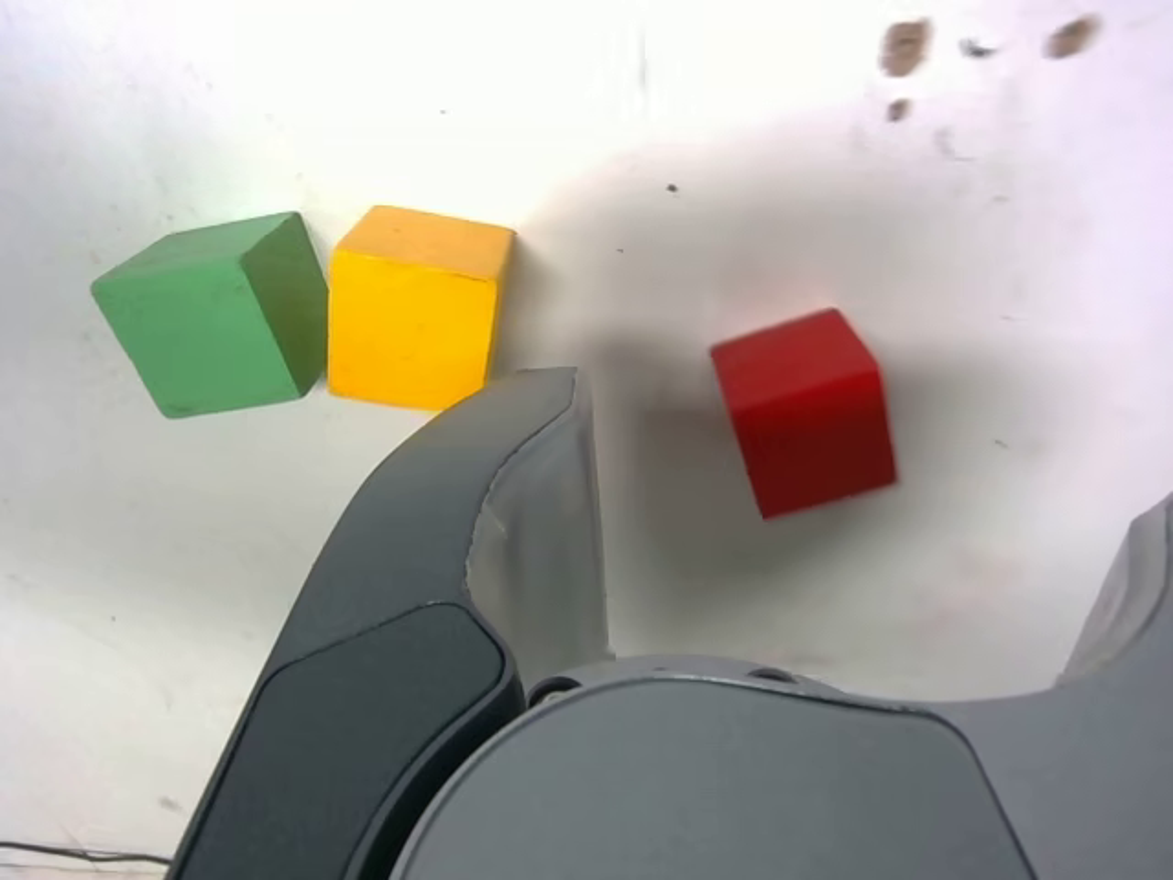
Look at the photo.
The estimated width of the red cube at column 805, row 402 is 4 centimeters.
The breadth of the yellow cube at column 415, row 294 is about 4 centimeters.
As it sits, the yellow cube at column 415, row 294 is 4 centimeters tall.
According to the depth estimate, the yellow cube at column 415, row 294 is 17 centimeters from the camera.
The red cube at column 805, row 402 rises 4 centimeters from the tabletop.
